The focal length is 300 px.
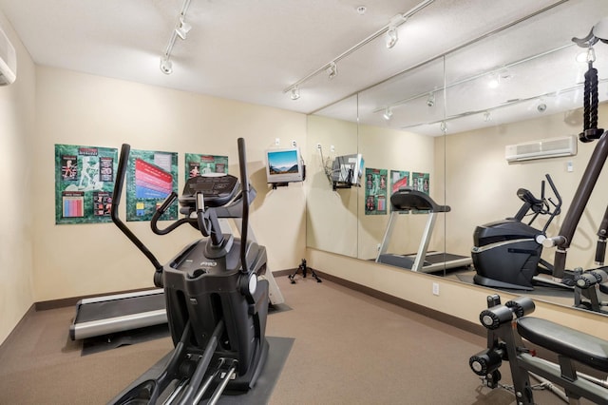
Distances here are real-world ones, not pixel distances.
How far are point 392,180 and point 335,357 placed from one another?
2826mm

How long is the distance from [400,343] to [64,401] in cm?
256

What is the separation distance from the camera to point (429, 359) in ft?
8.02

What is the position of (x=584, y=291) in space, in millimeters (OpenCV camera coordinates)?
(2129, 674, 2260)

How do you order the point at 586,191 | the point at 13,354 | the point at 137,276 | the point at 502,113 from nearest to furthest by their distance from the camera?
the point at 586,191
the point at 13,354
the point at 502,113
the point at 137,276

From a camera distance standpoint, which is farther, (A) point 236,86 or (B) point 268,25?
(A) point 236,86

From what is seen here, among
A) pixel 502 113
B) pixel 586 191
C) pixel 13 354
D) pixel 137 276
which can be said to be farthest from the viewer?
pixel 137 276

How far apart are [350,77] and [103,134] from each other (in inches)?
126

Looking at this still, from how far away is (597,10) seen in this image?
2371 mm

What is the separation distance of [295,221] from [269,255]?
2.47 ft

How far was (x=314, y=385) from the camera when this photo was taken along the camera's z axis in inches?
83.1

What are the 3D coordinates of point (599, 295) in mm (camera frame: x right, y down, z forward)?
(2575, 806, 2594)

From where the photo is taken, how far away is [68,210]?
11.7 ft

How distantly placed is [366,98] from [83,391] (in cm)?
443

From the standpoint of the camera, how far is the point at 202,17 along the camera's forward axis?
2557 mm

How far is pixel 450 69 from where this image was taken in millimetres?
3393

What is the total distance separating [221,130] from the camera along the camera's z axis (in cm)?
456

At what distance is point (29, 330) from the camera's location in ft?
9.63

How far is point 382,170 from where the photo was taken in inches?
183

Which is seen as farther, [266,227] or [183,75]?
[266,227]

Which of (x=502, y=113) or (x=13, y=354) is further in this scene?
(x=502, y=113)

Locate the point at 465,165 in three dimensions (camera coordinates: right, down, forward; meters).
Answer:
(2.03, -0.46, 3.73)

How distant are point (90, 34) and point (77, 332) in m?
2.71
